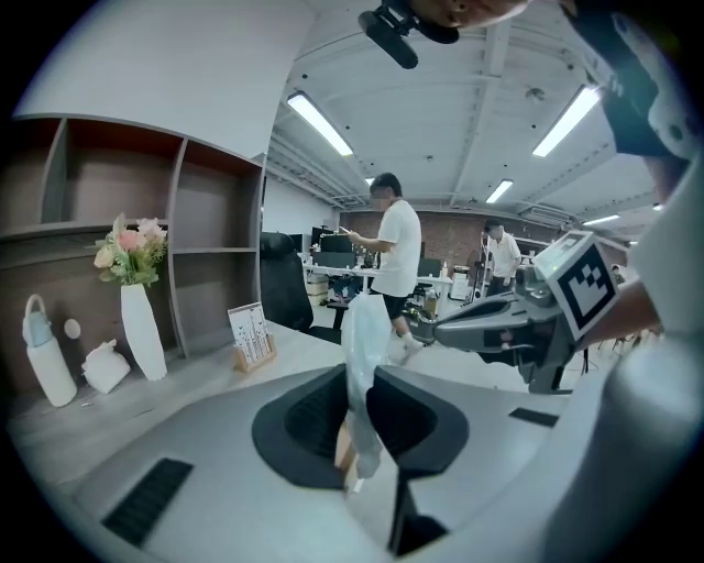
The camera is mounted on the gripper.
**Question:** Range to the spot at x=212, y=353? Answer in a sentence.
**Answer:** The spot at x=212, y=353 has a depth from the camera of 0.349 meters.

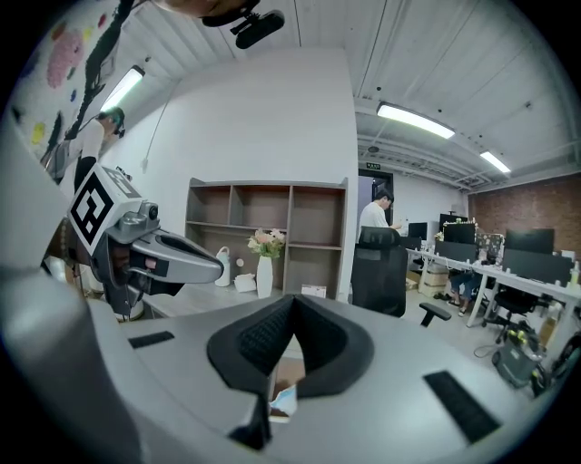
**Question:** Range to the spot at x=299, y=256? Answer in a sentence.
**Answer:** The spot at x=299, y=256 has a depth from the camera of 0.743 meters.

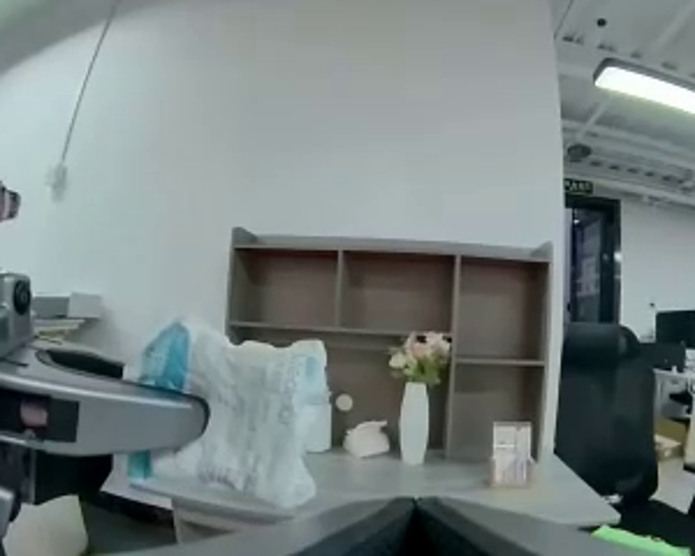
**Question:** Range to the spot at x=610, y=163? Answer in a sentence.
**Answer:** The spot at x=610, y=163 has a depth from the camera of 3.117 meters.

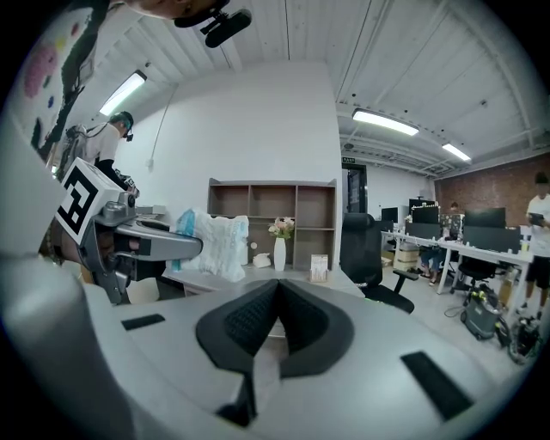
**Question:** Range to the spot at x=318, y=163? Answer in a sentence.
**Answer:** The spot at x=318, y=163 has a depth from the camera of 0.916 meters.

